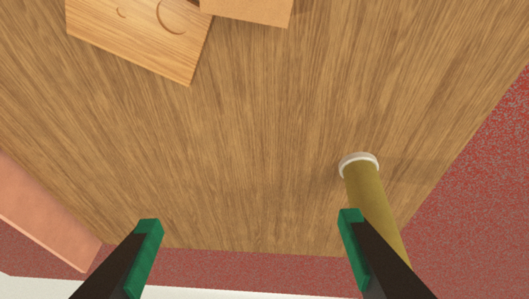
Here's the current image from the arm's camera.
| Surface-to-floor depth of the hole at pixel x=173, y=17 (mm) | 5 |
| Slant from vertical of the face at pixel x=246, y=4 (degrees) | 90 |
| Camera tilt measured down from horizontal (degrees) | 45 |
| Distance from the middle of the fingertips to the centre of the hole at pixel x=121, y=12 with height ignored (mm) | 239 |
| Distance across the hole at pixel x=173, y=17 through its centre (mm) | 53 |
